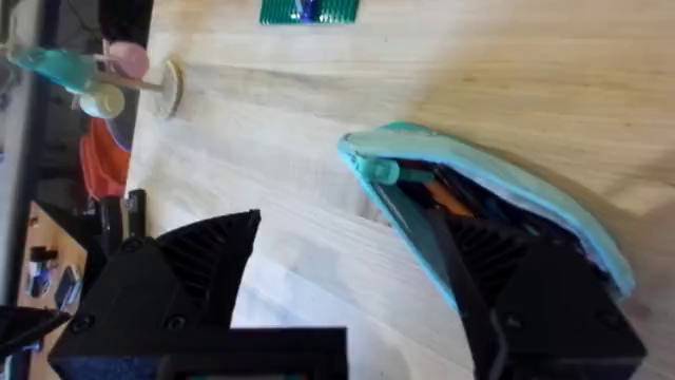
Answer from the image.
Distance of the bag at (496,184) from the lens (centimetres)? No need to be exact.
about 22 centimetres

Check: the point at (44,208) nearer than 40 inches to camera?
no

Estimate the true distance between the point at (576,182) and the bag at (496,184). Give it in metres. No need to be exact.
about 0.10 metres

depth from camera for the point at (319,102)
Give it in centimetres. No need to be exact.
about 44 centimetres

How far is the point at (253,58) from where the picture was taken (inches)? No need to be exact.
about 20 inches

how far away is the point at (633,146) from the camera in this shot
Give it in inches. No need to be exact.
about 10 inches

